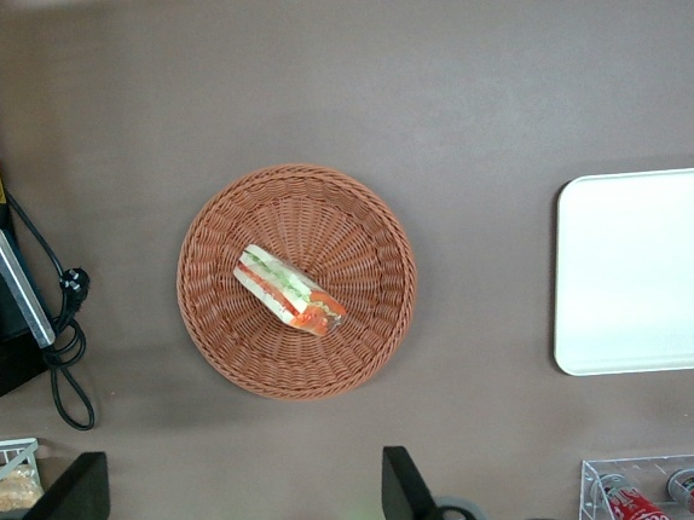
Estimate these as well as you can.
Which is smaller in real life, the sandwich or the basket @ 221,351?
The sandwich.
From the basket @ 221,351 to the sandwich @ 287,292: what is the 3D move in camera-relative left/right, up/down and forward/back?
Right: 0.088 m / up: 0.075 m / back: 0.085 m.
